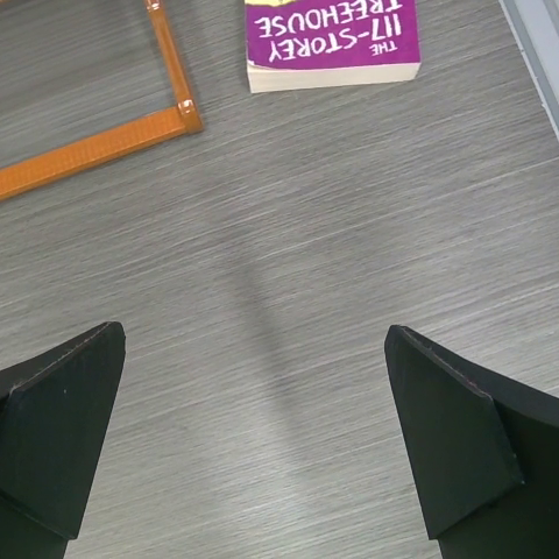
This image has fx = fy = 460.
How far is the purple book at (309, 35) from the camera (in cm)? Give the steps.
Real size ≈ 12.6 cm
Endpoints: (247, 35), (417, 35)
Size in pixels = 417 − 247 = 170 px
Distance = focal length × real size ÷ size in pixels = 460 × 12.6 ÷ 170 = 34.1 cm
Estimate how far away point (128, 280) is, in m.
0.352
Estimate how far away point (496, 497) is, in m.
0.080
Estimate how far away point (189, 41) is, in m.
0.371
